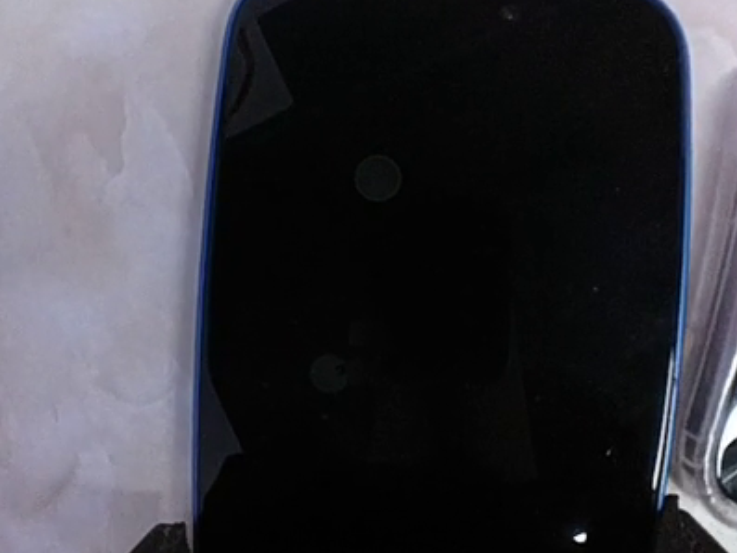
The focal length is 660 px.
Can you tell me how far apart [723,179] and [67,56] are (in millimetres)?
115

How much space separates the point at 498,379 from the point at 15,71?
9.9 centimetres

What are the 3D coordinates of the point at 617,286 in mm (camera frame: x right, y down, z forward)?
(36, 2, 90)

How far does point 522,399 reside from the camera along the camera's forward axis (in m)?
0.091

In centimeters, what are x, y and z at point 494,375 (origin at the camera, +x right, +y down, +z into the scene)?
(1.8, 1.4, 9.2)

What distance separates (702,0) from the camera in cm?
9.7

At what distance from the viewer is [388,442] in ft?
0.305

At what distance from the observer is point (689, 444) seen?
9.1cm

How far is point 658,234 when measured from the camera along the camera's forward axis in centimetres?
9.0

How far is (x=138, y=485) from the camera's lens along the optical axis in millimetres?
103

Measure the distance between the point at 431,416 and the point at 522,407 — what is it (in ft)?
0.043

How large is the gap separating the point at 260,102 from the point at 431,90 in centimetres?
2.6

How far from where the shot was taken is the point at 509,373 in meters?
0.091

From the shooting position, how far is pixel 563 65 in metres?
0.091

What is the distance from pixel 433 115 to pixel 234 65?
32 mm

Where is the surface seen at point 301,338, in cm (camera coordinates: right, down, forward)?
(-1.0, 0.9, 9.5)

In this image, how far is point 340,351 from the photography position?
0.094 m

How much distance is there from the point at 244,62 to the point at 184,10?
1.8 cm
